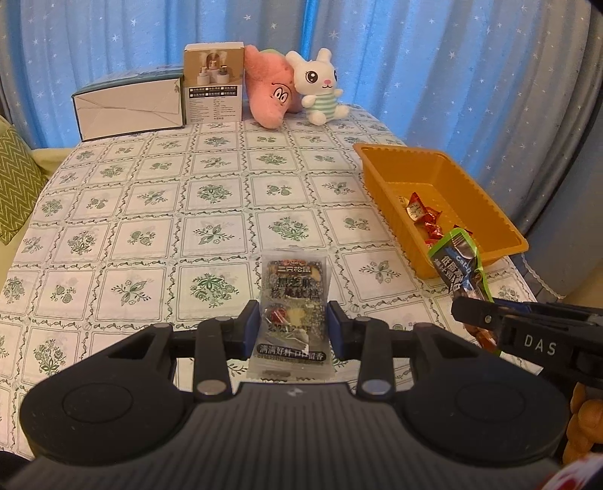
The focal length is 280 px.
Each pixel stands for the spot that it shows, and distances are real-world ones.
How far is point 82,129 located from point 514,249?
868 millimetres

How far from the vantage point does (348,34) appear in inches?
25.42

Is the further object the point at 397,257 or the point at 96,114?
the point at 96,114

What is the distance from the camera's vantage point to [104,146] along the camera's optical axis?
1.625ft

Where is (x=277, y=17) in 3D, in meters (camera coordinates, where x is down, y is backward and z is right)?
(-0.603, -0.596, -0.046)

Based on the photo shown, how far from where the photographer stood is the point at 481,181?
3.365ft

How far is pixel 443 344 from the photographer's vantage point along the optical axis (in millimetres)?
80

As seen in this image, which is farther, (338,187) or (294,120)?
(294,120)

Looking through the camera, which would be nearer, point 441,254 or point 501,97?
point 441,254

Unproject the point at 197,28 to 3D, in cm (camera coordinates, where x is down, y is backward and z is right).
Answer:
(-65.4, -66.1, -30.3)

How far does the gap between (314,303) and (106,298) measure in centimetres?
26.0

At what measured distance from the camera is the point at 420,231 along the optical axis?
15.86 inches

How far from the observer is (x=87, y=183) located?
1.309 ft

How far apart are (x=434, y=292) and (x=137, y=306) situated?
1.171 feet

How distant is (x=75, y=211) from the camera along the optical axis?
1.161ft

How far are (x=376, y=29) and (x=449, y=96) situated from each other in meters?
0.33

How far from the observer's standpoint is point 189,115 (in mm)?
572
